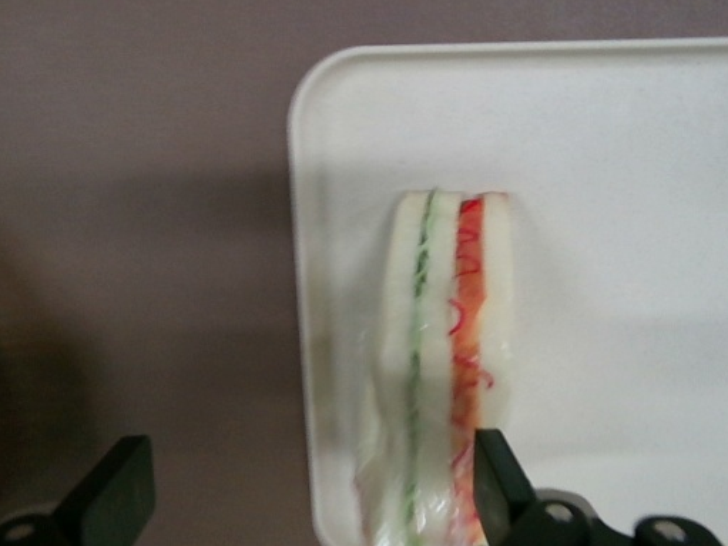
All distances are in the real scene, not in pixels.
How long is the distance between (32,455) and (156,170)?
0.191 metres

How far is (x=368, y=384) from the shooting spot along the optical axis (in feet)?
0.691

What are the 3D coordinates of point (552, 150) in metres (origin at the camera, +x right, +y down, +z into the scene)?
(0.084, -0.055, 0.241)

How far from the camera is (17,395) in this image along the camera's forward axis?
0.321m

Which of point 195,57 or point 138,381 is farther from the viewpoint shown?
point 138,381

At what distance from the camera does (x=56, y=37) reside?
262 mm

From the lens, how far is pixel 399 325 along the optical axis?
0.190 m

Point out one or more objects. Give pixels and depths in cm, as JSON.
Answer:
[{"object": "cream tray", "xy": [667, 224], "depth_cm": 24.3}, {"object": "sandwich", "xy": [442, 365], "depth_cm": 18.4}]

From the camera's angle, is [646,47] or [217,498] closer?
[646,47]

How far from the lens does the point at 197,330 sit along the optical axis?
0.295 metres

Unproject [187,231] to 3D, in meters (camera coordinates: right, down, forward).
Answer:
(-0.088, -0.021, 0.280)

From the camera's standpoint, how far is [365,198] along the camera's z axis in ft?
0.855

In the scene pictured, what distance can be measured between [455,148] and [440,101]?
0.071 ft

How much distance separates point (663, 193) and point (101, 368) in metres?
0.299

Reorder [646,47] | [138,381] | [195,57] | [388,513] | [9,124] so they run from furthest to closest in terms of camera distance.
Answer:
[138,381], [9,124], [195,57], [646,47], [388,513]

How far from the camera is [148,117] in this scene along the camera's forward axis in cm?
26.6

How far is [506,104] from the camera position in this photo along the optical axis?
0.239 meters

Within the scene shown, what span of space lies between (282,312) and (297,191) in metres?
0.064
